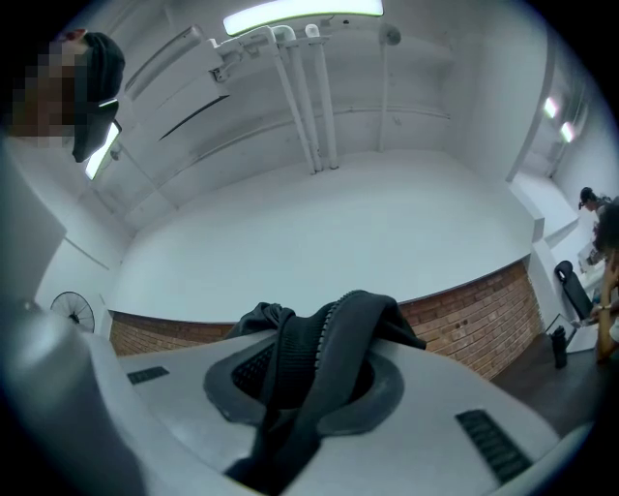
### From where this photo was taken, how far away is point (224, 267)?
Somewhere near 1.004 metres.

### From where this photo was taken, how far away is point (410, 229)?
Somewhere near 0.868 metres.

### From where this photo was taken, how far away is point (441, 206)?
Somewhere near 0.904 metres.

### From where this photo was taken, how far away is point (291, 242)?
Somewhere near 0.999 metres.

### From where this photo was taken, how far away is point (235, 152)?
Somewhere near 1.378 metres.

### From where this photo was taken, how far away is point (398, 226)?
Somewhere near 0.897 metres.

